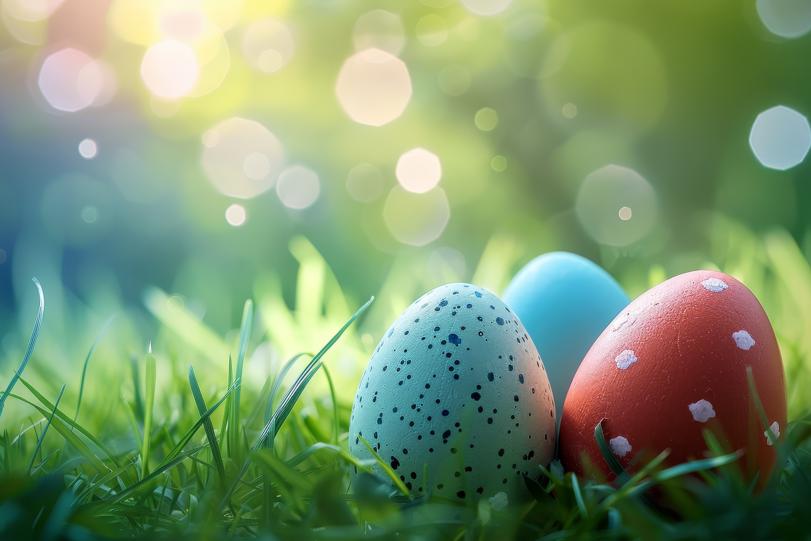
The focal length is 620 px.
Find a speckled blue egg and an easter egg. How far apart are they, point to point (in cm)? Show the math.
Speckled blue egg: at (457, 399), depth ≈ 12.2 cm
Easter egg: at (678, 378), depth ≈ 12.1 cm
Difference in the image plane ≈ 4.4 cm
Depth difference = 12.2 - 12.1 = 0.1 cm
Straight-line distance = √(difference in the image plane² + depth difference²) = √(4.4² + 0.1²) = 4.4 cm
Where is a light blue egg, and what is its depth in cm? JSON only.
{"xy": [565, 311], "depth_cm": 16.1}
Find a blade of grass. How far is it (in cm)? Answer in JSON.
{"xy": [290, 401], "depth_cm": 13.0}
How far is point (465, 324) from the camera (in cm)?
13.0
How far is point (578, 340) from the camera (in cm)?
15.9
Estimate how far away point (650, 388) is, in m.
0.122
